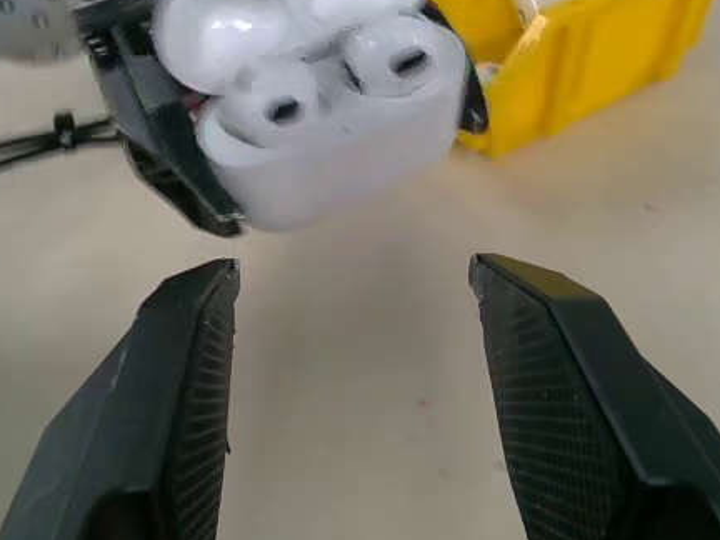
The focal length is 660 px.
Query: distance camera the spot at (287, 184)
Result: It's 0.129 metres away.
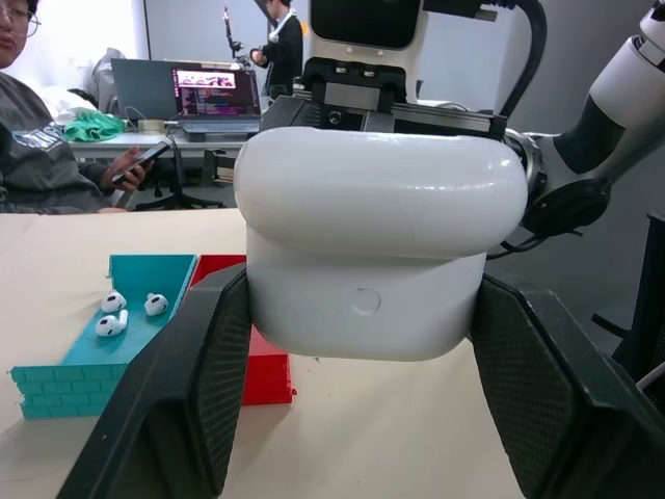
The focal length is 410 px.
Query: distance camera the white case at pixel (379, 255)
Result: It's 0.078 metres away.
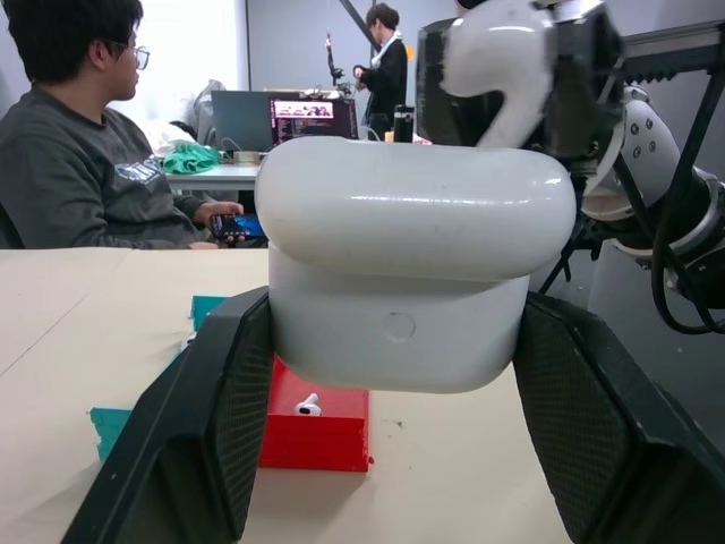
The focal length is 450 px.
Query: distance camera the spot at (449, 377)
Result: It's 0.089 metres away.
